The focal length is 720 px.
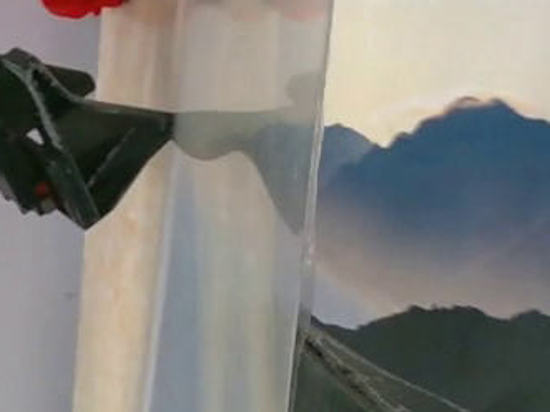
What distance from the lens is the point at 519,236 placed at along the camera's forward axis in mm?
193

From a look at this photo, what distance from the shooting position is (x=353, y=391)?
0.340ft

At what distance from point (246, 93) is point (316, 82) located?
0.204ft

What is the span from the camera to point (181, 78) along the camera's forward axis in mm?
408

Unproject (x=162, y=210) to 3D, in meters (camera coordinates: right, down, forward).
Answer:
(-0.070, 0.002, 0.439)

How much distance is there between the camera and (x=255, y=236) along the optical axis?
314 millimetres

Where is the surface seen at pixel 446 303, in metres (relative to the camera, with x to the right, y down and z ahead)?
(0.046, 0.027, 0.214)

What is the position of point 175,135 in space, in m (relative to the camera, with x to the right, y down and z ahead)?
(-0.058, -0.041, 0.413)

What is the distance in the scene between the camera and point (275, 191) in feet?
0.99

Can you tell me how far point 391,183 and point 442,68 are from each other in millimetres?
37

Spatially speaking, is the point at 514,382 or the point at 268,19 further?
the point at 268,19

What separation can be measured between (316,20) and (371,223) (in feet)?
0.28

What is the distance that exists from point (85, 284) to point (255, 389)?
0.34m

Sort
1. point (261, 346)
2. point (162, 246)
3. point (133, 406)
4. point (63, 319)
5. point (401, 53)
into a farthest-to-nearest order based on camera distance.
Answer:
1. point (63, 319)
2. point (133, 406)
3. point (162, 246)
4. point (261, 346)
5. point (401, 53)

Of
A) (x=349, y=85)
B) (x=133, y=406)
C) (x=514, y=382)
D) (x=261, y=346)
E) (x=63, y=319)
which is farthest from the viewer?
(x=63, y=319)

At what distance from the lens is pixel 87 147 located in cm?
35.9

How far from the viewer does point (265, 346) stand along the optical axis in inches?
11.82

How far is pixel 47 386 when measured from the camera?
696 mm

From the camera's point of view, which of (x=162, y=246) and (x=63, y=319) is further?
(x=63, y=319)

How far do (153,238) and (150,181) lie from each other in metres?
0.04

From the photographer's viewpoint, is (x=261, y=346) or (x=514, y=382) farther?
(x=261, y=346)

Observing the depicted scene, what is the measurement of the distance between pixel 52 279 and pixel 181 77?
1.131ft

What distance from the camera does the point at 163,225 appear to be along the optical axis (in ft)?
1.40
